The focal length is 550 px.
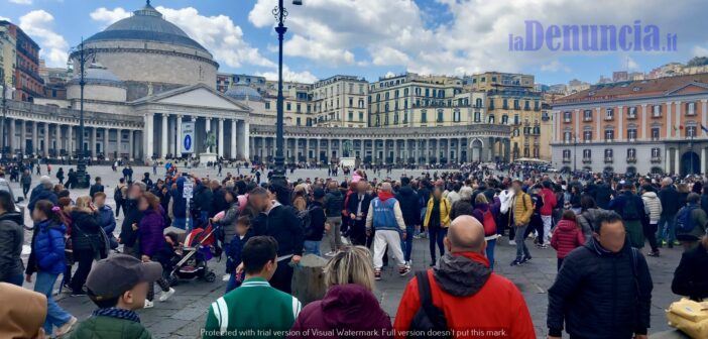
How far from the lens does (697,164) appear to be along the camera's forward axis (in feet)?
180

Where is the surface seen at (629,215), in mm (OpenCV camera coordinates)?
(5441, 905, 10945)

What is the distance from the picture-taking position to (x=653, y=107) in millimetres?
58031

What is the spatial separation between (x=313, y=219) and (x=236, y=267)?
261cm

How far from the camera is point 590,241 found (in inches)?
173

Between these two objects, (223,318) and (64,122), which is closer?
(223,318)

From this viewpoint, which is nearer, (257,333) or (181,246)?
(257,333)

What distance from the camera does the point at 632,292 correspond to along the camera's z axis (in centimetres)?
422

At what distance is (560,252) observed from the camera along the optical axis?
7812 mm

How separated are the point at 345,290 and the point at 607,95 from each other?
65.1 metres

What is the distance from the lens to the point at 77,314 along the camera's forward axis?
25.1 feet

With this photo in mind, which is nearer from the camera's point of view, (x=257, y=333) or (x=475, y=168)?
(x=257, y=333)

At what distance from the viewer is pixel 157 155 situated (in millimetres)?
74250

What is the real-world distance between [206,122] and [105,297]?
77346mm

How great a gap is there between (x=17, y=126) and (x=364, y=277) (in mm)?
67446

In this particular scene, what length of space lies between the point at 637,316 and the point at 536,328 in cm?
279

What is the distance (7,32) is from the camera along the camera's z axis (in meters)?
64.3

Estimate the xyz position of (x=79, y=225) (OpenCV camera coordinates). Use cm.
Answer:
(-402, 82, 811)

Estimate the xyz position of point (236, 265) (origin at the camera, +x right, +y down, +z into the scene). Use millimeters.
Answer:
(-1460, 1197, 6895)

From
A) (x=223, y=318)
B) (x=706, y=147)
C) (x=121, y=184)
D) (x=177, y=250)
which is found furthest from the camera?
(x=706, y=147)

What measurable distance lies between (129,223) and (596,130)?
62500mm

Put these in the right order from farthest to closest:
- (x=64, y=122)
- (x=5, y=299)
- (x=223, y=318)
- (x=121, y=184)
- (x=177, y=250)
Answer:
(x=64, y=122) → (x=121, y=184) → (x=177, y=250) → (x=223, y=318) → (x=5, y=299)

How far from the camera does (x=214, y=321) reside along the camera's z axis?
3488mm
